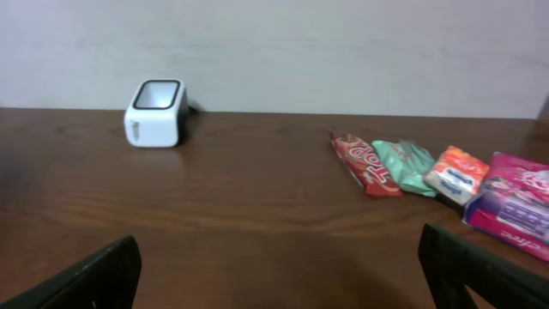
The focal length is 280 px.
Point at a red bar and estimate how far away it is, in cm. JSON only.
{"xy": [364, 163], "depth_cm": 40.6}
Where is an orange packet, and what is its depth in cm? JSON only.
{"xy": [457, 174], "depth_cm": 33.2}
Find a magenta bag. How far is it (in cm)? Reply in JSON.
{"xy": [515, 206], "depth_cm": 28.9}
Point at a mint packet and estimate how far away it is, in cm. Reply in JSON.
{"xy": [407, 165], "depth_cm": 39.1}
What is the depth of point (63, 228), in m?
0.33
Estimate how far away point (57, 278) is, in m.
0.07
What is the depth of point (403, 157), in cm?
40.5
